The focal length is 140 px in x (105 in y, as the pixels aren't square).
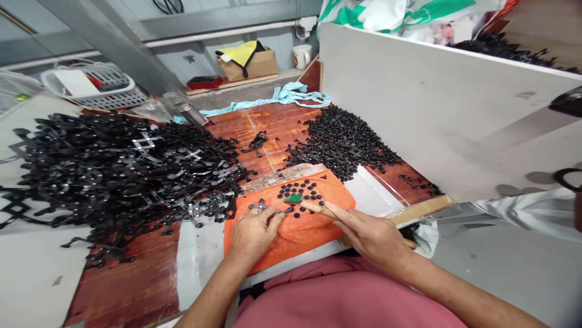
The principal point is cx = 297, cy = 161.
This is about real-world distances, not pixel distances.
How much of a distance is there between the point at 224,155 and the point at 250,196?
0.204 meters

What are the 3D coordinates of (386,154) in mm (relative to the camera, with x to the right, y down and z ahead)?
(283, -31, 455)

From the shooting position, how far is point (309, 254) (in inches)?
11.95

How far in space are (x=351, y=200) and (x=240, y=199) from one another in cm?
29.4

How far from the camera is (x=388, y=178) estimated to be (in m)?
0.413

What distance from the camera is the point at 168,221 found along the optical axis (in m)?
0.368

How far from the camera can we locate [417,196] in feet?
1.235

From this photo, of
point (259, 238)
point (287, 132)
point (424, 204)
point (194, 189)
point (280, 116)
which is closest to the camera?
point (259, 238)

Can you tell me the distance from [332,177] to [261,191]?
20.8 centimetres

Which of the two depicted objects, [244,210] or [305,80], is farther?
[305,80]

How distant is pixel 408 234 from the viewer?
2.703 feet

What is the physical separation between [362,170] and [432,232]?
808 millimetres

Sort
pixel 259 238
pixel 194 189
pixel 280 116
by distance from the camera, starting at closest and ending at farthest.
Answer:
pixel 259 238 < pixel 194 189 < pixel 280 116

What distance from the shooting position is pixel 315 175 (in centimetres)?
40.6

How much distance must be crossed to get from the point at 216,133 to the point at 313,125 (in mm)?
418

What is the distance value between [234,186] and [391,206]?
0.422 meters

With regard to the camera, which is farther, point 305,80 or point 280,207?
point 305,80

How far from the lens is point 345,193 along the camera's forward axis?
0.369 metres

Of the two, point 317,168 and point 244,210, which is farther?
point 317,168

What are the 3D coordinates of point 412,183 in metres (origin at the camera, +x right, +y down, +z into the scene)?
(0.319, 0.079, 0.399)

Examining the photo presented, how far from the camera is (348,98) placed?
1.795 ft

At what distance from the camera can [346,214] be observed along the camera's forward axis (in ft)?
0.785

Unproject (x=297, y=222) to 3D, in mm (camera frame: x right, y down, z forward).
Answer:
(-2, 191, 338)
